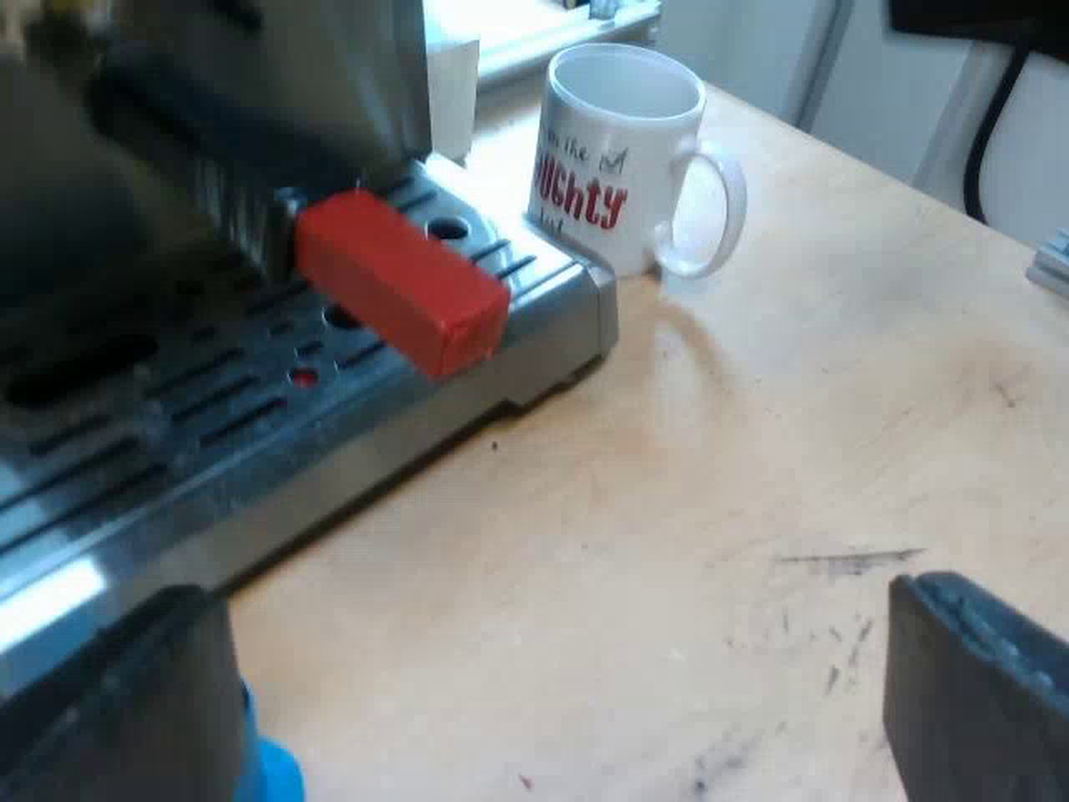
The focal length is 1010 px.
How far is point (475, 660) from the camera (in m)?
0.37
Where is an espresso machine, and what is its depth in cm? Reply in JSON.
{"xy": [202, 408], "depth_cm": 36.1}
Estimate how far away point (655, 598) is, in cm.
40.0
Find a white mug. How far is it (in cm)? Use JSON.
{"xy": [622, 182], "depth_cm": 50.5}
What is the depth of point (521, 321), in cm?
42.7
